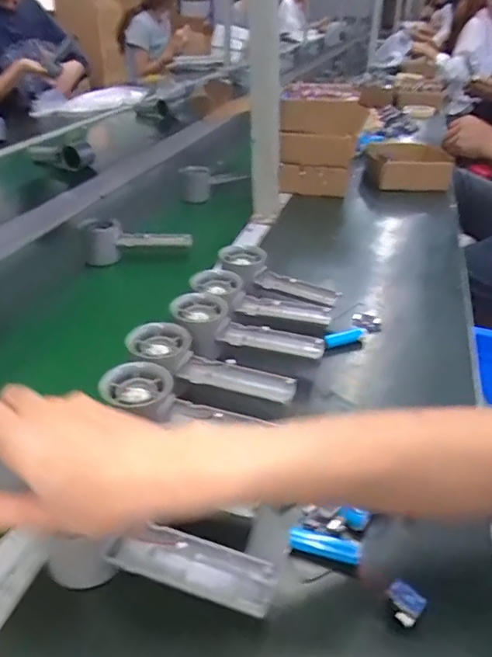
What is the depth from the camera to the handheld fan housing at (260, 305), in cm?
58.6
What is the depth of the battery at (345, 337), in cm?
57.7
